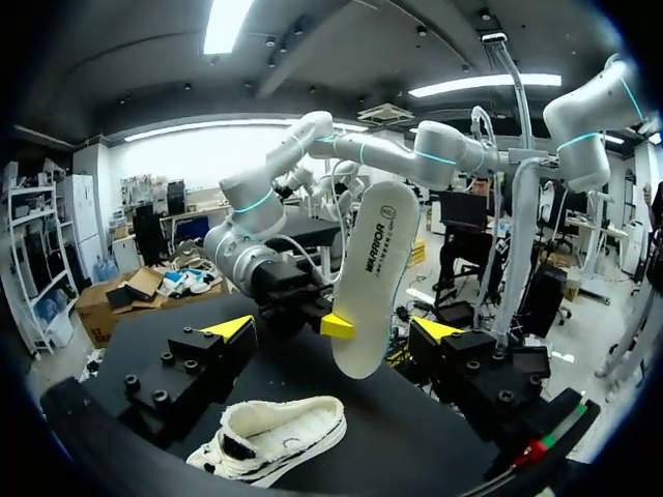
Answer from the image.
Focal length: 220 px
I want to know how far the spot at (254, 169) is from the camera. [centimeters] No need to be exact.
Around 42 cm.
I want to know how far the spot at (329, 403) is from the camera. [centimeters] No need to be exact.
Around 26 cm.
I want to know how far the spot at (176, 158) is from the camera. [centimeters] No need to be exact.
Around 335 cm.
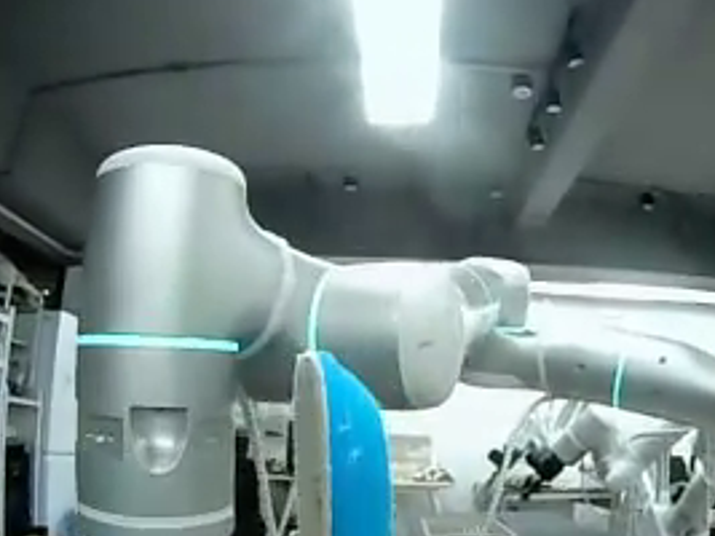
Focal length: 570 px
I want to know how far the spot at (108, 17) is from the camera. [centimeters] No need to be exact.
Around 297 cm.
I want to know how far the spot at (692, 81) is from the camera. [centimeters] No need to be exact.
Around 324 cm.
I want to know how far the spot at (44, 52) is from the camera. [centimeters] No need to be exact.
Around 318 cm.
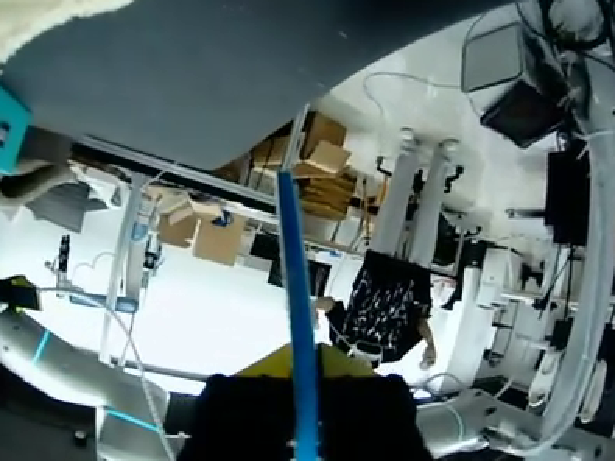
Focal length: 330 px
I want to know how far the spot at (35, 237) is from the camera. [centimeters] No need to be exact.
Around 250 cm.
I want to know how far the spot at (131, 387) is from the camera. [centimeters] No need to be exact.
Around 42 cm.
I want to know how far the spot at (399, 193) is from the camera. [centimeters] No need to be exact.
Around 180 cm.
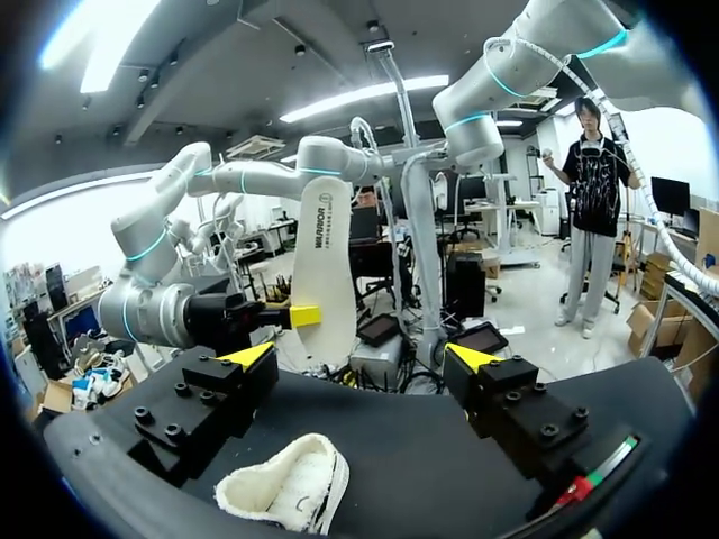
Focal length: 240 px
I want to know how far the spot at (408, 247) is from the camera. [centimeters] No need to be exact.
Around 147 cm.
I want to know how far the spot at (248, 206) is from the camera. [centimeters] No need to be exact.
Around 553 cm.
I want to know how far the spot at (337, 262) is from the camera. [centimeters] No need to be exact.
Around 30 cm.
